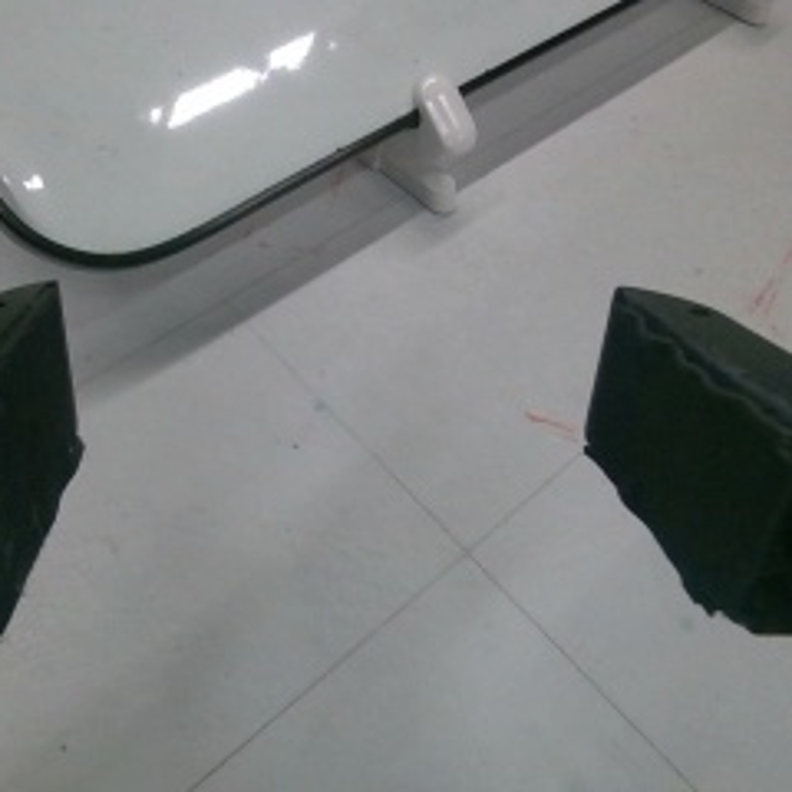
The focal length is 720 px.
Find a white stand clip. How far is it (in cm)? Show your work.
Pixel: (414, 156)
Edges: (406, 188), (464, 108)
Span in the image = sqrt((464 - 406)^2 + (188 - 108)^2) = 99 px
Real span: about 3.0 cm
Depth = focal length * real span / span in the image = 720 * 3.0 / 99 = 21.8 cm
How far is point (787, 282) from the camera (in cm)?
20.7
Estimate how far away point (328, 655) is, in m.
0.149
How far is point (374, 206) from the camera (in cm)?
22.1
